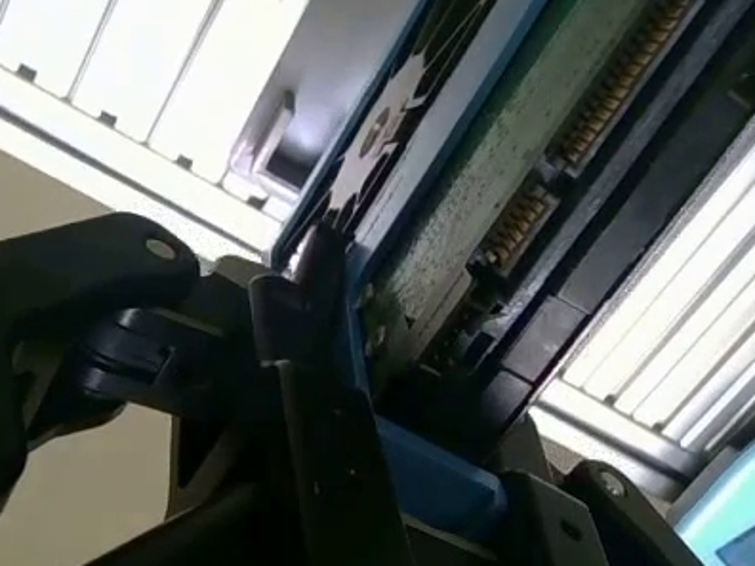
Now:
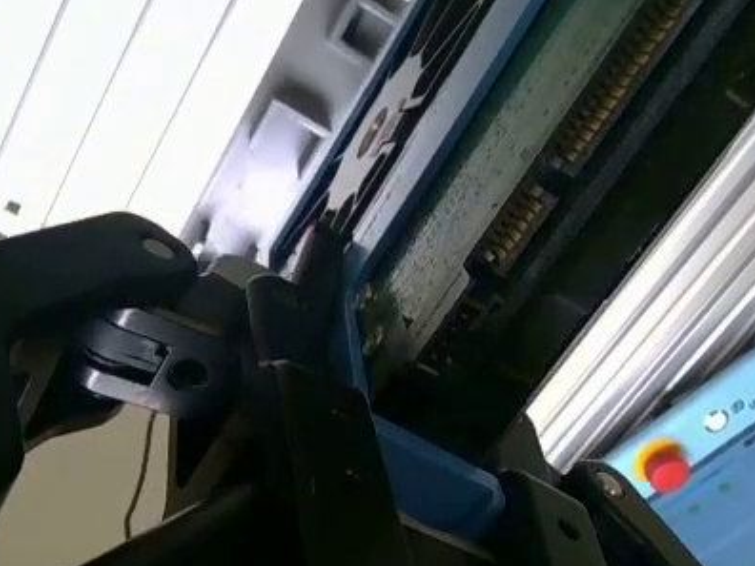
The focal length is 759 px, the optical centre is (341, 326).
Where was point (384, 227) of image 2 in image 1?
moved
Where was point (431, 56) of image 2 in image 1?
moved
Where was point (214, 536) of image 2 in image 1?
on the gripper
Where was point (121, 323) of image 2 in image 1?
moved
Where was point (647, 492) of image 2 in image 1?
out of view
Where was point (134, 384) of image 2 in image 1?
moved
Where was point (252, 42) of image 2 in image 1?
out of view
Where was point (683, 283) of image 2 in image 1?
out of view
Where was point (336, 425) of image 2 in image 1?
on the gripper
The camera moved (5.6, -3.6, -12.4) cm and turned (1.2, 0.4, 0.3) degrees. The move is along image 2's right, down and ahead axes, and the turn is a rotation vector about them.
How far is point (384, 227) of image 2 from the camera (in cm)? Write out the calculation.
In image 1: it moved, so can't triangulate
Depth by eye ≈ 13.9 cm
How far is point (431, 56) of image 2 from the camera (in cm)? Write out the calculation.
In image 1: it moved, so can't triangulate
Depth by eye ≈ 16.6 cm
